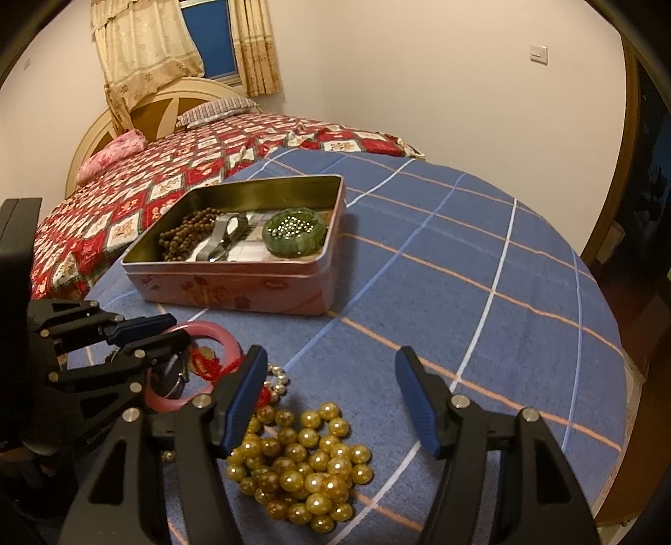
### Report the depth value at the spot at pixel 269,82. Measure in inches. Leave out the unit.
65.5

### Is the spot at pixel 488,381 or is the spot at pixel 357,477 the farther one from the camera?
spot at pixel 488,381

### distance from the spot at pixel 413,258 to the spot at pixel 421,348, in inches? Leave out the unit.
3.7

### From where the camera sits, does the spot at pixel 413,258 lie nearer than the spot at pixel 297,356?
no

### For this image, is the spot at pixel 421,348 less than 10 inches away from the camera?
yes

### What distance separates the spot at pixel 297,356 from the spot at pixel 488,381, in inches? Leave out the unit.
5.0

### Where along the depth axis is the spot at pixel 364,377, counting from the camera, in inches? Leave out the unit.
5.8

